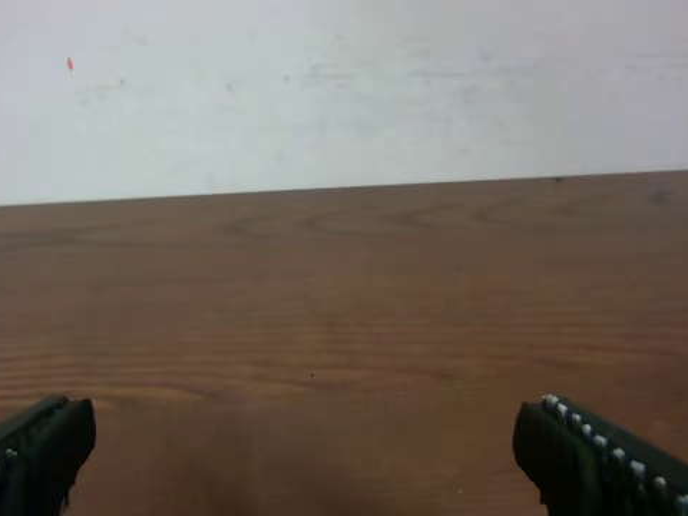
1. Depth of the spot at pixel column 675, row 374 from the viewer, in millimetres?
348 mm
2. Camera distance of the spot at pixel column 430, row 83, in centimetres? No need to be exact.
59 cm
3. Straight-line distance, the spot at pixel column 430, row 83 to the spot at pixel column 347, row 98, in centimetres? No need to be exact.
10 cm
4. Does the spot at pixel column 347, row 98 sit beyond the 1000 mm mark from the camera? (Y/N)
N
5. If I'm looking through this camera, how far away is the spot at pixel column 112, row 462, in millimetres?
266 mm
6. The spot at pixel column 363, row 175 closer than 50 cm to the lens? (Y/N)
N
